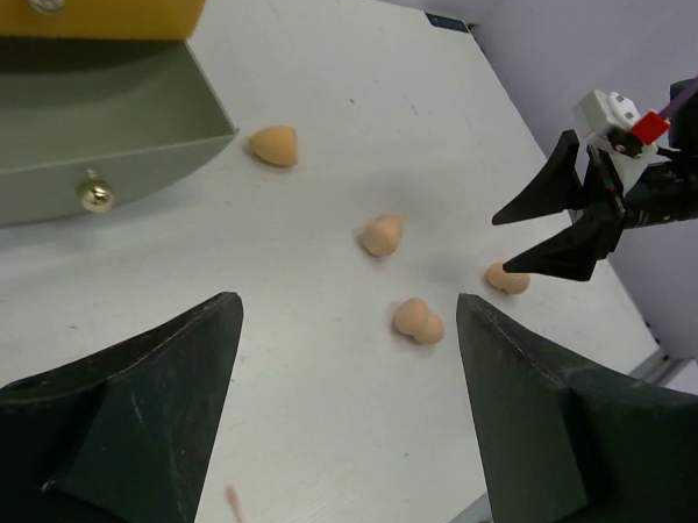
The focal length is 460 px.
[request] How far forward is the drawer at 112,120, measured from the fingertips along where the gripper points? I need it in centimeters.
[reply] About 25.0 cm.
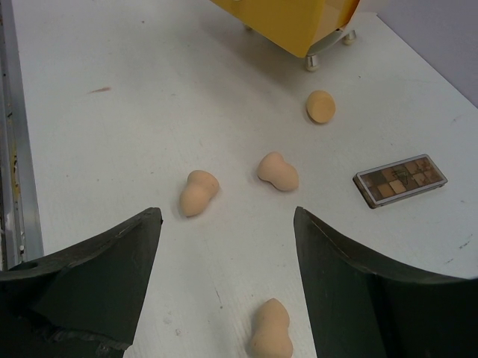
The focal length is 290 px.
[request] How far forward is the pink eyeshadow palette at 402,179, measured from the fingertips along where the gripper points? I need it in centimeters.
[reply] About 18.1 cm.
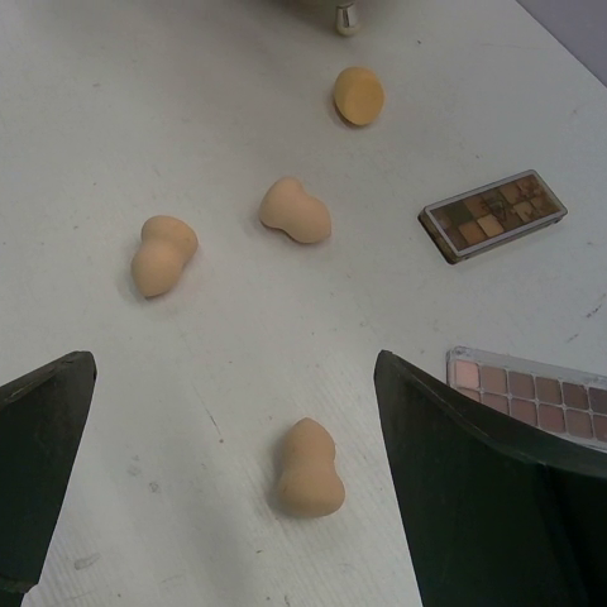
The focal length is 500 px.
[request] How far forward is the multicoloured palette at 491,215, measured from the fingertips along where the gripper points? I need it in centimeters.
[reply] About 24.4 cm.
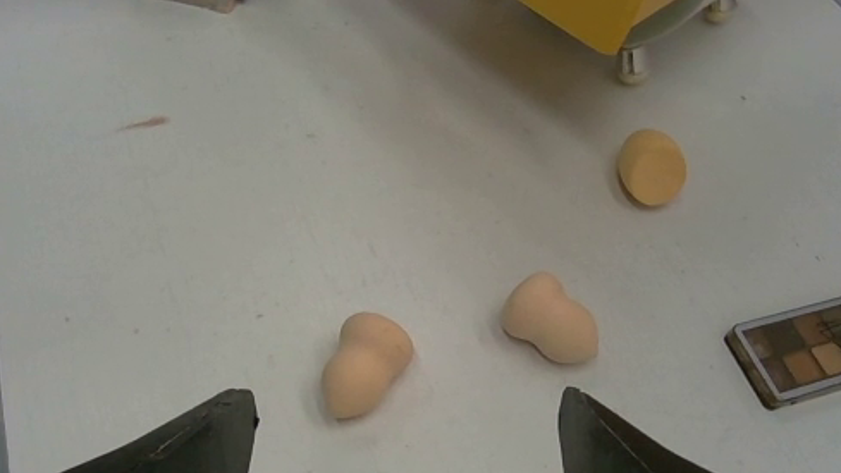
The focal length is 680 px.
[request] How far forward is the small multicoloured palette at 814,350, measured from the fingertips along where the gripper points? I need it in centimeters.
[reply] About 16.0 cm.
